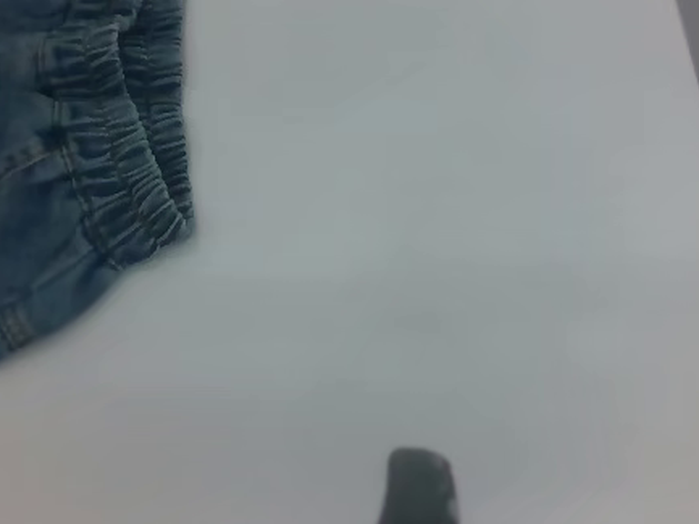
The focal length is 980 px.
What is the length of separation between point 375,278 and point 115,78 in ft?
0.596

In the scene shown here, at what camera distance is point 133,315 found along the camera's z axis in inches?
18.64

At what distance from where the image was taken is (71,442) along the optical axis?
1.451ft

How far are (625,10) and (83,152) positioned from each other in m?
0.325

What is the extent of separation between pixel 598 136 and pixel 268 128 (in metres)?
0.179

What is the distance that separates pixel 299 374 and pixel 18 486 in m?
0.133

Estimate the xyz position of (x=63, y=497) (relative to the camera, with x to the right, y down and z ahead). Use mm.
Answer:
(-125, 103, 430)

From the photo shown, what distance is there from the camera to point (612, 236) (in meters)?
0.503

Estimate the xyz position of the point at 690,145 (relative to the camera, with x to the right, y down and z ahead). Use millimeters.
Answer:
(182, -63, 535)

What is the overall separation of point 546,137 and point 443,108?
0.191ft

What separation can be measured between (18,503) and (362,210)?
21.6cm

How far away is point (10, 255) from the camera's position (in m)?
0.478

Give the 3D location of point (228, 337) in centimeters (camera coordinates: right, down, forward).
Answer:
(-5.8, 3.6, 46.9)

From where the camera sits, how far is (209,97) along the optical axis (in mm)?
545

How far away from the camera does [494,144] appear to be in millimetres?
532

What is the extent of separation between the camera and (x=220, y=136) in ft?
1.741

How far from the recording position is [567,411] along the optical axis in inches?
17.86

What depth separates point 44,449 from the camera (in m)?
0.441
